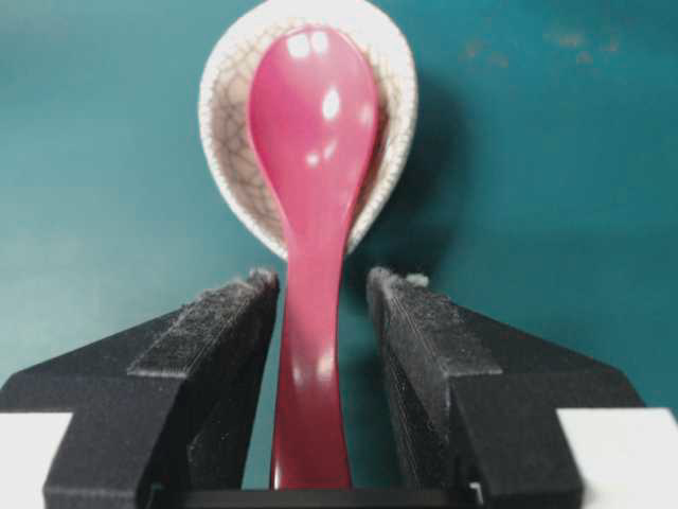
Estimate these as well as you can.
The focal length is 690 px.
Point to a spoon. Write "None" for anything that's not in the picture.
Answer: [315, 180]
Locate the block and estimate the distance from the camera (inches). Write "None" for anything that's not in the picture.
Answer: None
